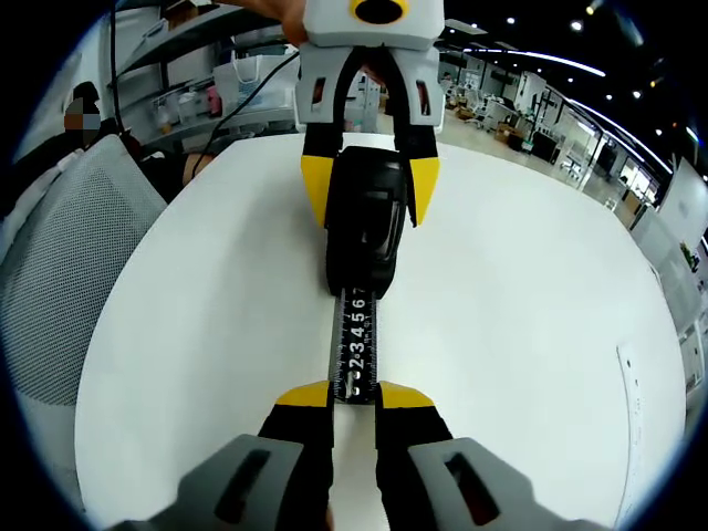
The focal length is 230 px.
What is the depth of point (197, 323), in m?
0.142
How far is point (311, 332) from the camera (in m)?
0.148
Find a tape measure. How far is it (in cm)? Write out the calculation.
Location: (355, 329)
Opposite edges: (335, 345), (375, 345)
Span in pixels = 375 − 335 = 40 px
Real span ≈ 2.2 cm
Depth = focal length × real span / span in pixels = 230 × 2.2 / 40 = 12.7 cm
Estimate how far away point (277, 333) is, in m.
0.146
